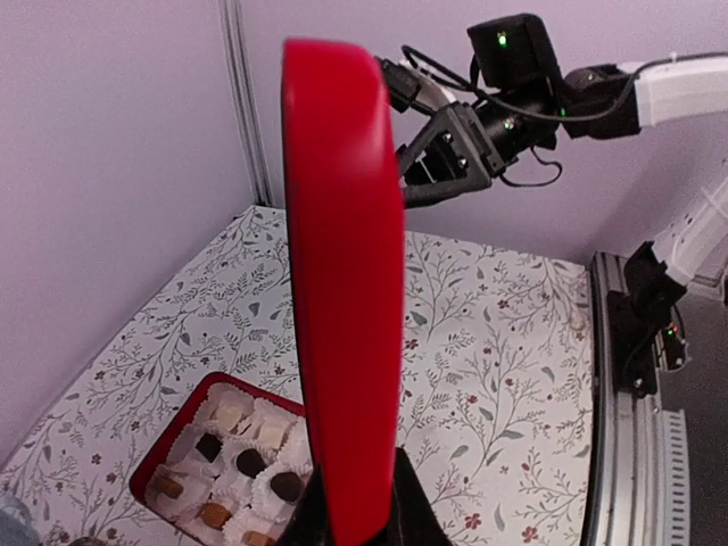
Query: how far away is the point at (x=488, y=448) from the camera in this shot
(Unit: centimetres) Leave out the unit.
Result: 38.9
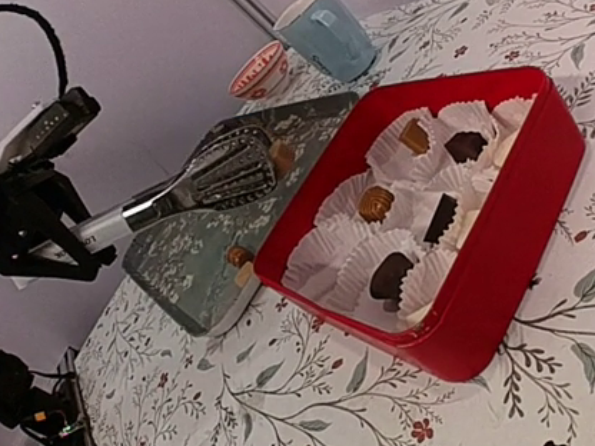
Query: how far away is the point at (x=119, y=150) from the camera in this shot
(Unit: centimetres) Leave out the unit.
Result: 82.4
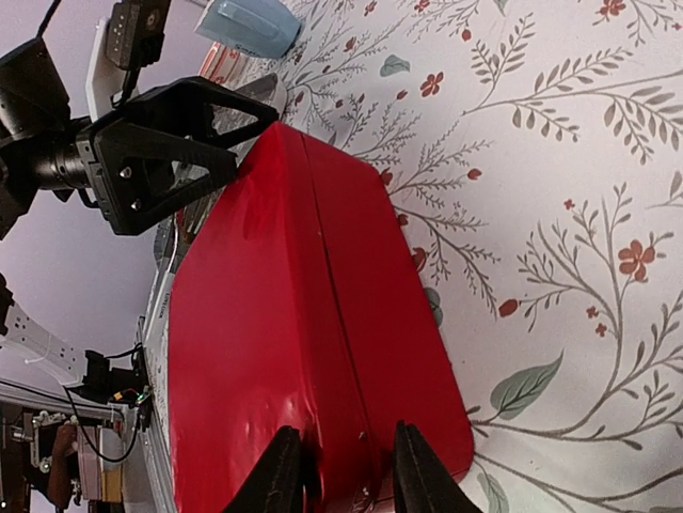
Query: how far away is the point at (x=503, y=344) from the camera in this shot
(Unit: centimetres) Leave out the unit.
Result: 12.4
